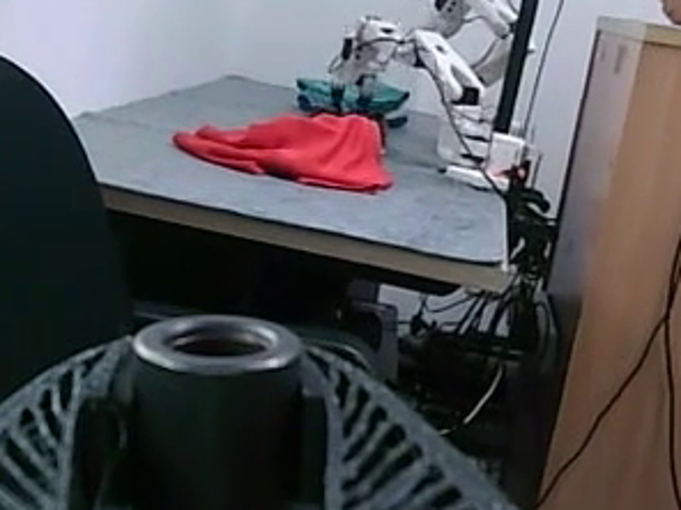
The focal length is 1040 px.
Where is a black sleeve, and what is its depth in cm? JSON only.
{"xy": [210, 462], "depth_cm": 12.1}
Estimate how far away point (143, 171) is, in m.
1.150
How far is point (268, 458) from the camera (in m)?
0.123
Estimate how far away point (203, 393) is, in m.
0.118
